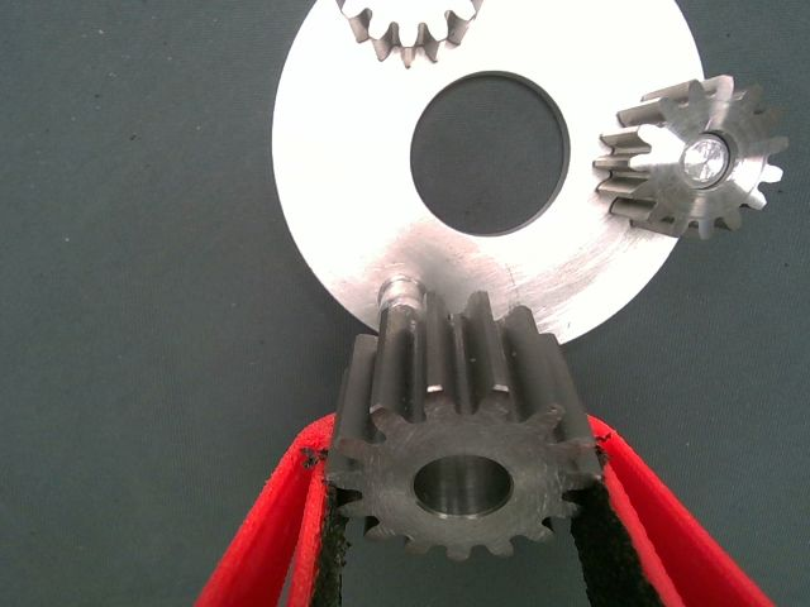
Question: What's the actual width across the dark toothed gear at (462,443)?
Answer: Approximately 4.0 cm.

